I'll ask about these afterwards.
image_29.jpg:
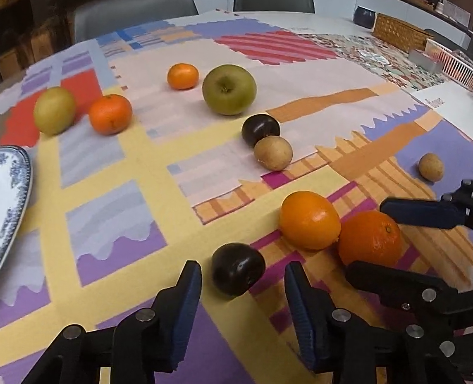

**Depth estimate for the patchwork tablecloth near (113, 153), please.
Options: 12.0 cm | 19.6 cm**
19.6 cm

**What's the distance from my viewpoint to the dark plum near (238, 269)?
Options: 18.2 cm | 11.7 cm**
11.7 cm

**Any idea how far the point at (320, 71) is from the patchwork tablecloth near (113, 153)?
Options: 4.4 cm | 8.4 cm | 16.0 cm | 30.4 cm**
30.4 cm

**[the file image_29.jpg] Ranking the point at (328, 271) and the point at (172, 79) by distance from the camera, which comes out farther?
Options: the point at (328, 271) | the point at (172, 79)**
the point at (172, 79)

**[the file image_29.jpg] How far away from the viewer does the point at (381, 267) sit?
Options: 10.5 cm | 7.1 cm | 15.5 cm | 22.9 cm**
10.5 cm

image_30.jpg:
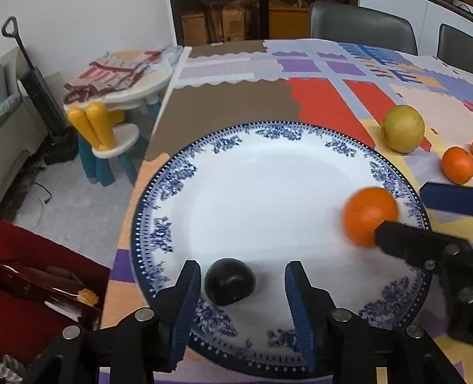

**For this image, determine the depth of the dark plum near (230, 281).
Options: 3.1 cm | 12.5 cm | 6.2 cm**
12.5 cm

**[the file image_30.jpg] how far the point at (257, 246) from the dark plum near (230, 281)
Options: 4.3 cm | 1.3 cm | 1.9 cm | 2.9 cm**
4.3 cm

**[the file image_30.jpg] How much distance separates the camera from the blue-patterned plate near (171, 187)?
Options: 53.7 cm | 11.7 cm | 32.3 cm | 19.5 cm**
19.5 cm

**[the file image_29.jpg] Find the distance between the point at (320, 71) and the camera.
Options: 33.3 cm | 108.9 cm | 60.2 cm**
33.3 cm

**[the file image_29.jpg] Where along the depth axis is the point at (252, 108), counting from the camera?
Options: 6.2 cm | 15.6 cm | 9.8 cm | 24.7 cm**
24.7 cm

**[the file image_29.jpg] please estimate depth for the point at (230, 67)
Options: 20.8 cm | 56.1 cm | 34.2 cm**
20.8 cm

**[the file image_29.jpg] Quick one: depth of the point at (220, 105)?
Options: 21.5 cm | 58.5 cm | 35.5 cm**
21.5 cm

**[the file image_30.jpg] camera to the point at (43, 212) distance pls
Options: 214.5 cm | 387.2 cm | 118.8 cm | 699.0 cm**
118.8 cm

